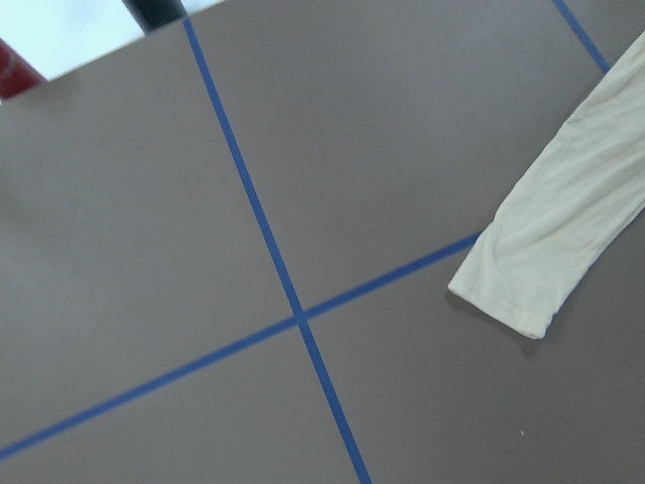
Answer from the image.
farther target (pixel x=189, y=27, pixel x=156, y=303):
Pixel x=189, y=27.
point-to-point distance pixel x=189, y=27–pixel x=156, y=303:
35 cm.
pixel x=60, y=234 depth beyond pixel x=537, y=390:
11 cm.
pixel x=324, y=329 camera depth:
47 cm.
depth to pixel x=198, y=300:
49 cm.
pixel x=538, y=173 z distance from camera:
48 cm.
